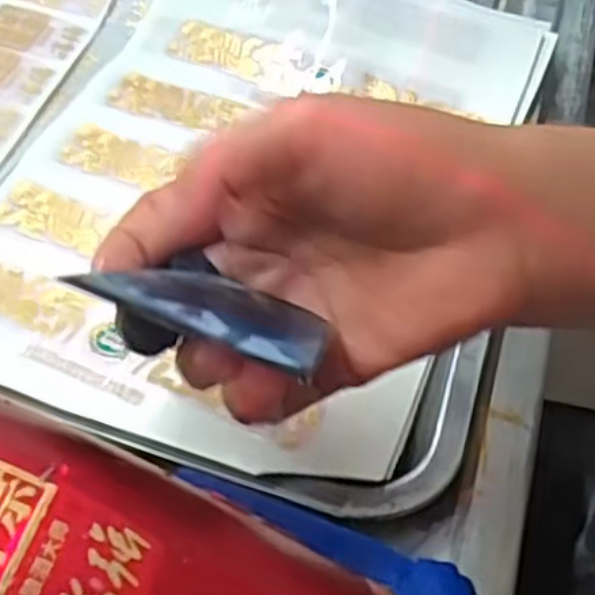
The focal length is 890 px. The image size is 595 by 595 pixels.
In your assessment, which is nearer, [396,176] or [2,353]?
[396,176]

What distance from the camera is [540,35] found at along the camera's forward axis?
46.5cm

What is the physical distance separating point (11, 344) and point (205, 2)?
25.1 centimetres

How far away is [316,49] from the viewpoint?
0.472m

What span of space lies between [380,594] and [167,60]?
1.043 ft

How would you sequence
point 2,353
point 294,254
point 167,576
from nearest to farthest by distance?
point 167,576
point 294,254
point 2,353

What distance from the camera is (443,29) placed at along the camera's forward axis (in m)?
0.476

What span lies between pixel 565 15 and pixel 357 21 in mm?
133

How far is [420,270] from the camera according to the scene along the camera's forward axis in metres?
0.251

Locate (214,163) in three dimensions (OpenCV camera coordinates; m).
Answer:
(-0.023, -0.037, 0.240)

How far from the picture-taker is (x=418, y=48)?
46.8 centimetres

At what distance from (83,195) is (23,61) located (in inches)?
4.52

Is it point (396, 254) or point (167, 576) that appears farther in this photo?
point (396, 254)

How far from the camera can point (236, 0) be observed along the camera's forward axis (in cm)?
49.2

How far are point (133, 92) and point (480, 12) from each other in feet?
0.639

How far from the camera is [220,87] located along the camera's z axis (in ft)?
1.483

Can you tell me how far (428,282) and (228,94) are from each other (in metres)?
0.233

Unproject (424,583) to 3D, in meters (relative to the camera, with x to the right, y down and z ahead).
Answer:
(0.037, 0.083, 0.268)

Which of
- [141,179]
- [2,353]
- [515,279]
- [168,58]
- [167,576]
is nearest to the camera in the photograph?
[167,576]

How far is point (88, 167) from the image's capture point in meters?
0.416

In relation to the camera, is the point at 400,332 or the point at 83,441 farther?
the point at 400,332

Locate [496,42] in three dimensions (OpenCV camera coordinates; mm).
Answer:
(105, -134, 467)

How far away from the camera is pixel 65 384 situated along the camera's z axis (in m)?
0.328
